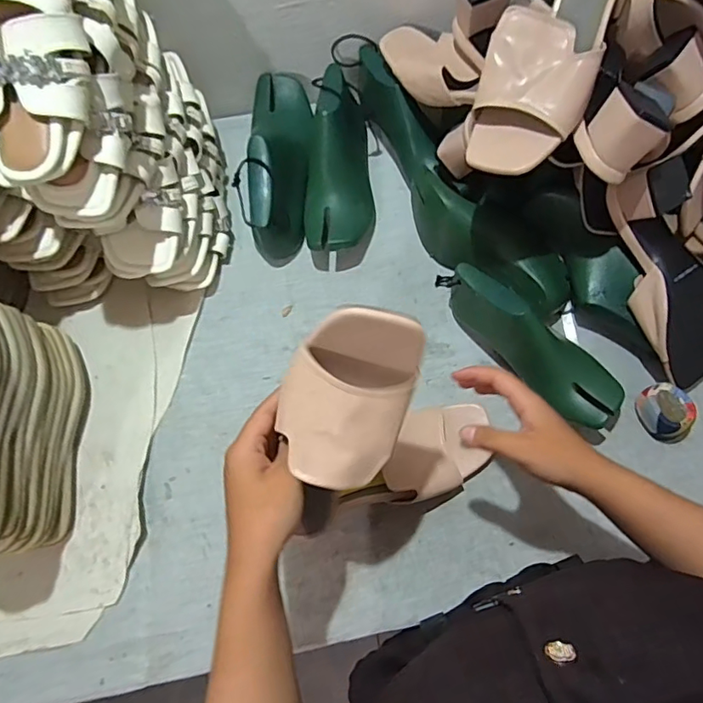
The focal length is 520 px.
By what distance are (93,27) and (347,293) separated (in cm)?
32.8

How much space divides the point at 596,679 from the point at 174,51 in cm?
74.1

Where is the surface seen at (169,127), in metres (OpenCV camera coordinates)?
(-0.183, -0.230, 0.615)

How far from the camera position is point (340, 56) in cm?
70.2

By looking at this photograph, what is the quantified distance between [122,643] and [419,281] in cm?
51.1

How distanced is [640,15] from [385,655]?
0.660 metres

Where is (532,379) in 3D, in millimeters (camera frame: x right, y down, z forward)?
(206, 34, 558)

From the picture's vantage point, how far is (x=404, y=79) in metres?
0.611

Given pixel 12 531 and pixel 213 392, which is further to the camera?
pixel 213 392

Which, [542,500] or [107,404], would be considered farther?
[107,404]

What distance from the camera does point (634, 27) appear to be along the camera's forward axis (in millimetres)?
511

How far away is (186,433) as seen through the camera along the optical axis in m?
0.626

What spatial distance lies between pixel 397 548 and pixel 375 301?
29.5cm

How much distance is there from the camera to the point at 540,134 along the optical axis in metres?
0.468

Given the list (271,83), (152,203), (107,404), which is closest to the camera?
(152,203)

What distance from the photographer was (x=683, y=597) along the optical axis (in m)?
0.235

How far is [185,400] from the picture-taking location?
642 millimetres

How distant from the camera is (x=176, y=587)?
1.865ft

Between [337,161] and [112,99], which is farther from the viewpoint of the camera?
[337,161]

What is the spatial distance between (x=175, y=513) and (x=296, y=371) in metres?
0.302

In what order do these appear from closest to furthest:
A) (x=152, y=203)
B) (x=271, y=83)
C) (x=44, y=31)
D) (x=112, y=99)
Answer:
(x=44, y=31) < (x=112, y=99) < (x=152, y=203) < (x=271, y=83)

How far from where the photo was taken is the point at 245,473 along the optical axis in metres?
0.378

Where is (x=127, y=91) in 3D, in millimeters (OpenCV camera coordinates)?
(-204, -241, 562)
